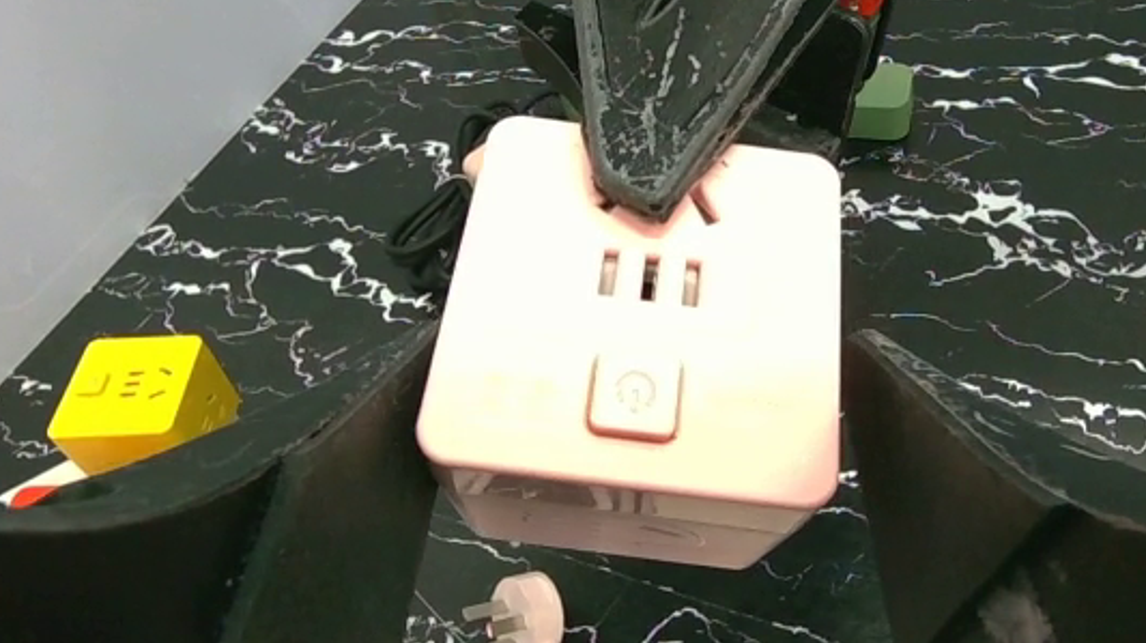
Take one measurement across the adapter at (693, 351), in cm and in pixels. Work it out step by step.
True span ≈ 5.7 cm
Opposite edges: (444, 319), (837, 370)
Apparent span = sqrt((837 - 444)^2 + (370 - 319)^2) = 396 px
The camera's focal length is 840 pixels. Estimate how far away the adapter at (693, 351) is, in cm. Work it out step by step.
Distance = focal length * true span / apparent span = 840 * 5.7 / 396 = 12.1 cm
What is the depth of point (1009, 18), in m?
0.62
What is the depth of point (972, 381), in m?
0.43
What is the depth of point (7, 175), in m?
0.55
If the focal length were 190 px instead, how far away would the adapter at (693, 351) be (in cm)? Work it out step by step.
Distance = focal length * true span / apparent span = 190 * 5.7 / 396 = 2.7 cm
